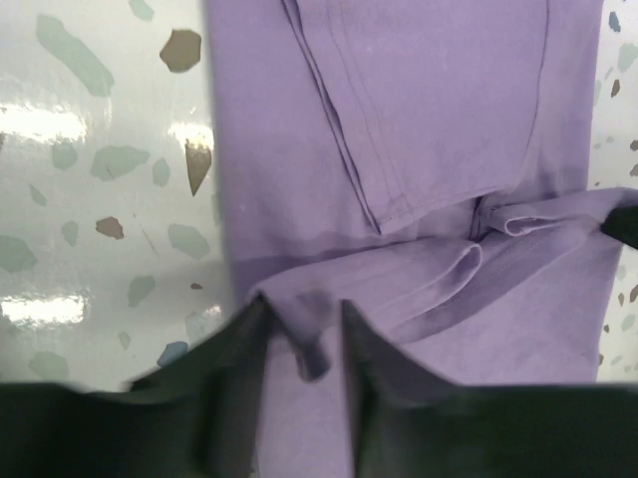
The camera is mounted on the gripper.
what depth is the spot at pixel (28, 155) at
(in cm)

The range from the camera to the spot at pixel (28, 155) is 14.5 cm.

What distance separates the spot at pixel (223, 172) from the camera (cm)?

From where the picture was taken, the spot at pixel (223, 172) is about 17.5 cm away.

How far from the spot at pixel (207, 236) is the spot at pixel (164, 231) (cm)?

Measured point to point, the spot at pixel (164, 231) and the spot at pixel (207, 236) are 1.8 cm apart.

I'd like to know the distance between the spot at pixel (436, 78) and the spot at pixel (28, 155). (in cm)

The distance of the spot at pixel (436, 78) from the spot at pixel (28, 155) is about 18.5 cm.

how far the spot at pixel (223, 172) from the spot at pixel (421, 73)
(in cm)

The direct distance between the spot at pixel (223, 172) and the spot at pixel (421, 73) works out to 11.0 cm.

